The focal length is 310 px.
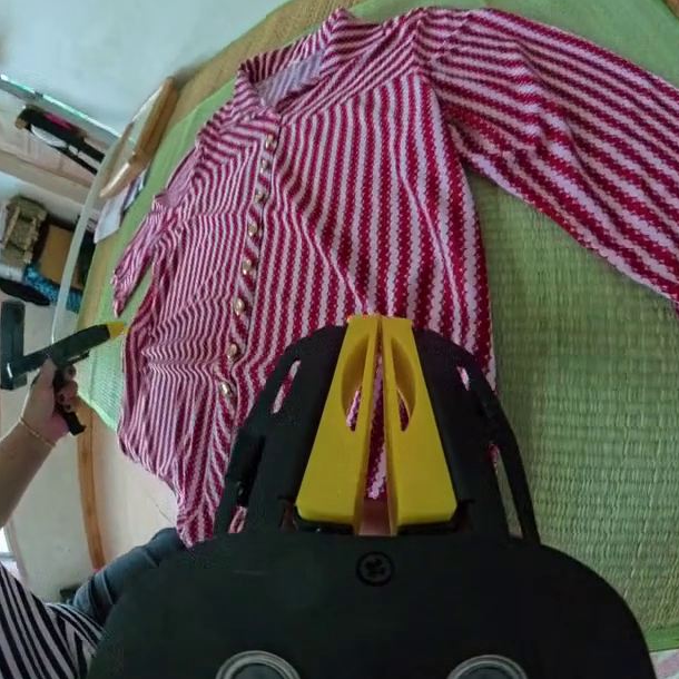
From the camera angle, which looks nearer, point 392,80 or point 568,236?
point 568,236

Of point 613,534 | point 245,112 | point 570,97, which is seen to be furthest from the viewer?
point 245,112

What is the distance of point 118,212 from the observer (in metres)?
0.862

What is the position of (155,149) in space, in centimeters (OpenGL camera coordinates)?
(-59.4, 58.0, -78.7)

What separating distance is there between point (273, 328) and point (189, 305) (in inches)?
7.84

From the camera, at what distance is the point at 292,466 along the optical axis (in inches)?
2.74

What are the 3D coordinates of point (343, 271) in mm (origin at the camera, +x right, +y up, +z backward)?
(3, 59, -267)

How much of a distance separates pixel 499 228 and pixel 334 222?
0.154 metres

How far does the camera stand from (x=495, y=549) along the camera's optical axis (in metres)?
0.045

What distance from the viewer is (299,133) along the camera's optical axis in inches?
14.07

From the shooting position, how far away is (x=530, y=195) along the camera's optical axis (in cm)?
18.5

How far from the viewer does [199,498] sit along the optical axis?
339 millimetres

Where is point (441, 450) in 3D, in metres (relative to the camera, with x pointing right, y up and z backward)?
(0.024, -0.027, -0.071)

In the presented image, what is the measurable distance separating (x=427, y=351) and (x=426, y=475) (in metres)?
0.042

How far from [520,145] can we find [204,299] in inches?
16.00

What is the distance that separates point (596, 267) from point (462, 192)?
113 millimetres

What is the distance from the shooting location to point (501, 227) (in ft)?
0.660

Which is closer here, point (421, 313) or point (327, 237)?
point (421, 313)

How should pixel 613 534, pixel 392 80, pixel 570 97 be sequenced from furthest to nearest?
1. pixel 392 80
2. pixel 570 97
3. pixel 613 534

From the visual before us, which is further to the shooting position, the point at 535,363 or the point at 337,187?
the point at 337,187

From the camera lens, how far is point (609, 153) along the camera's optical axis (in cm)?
15.0

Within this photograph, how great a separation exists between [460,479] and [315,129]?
16.17 inches

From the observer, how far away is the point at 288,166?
1.157 feet
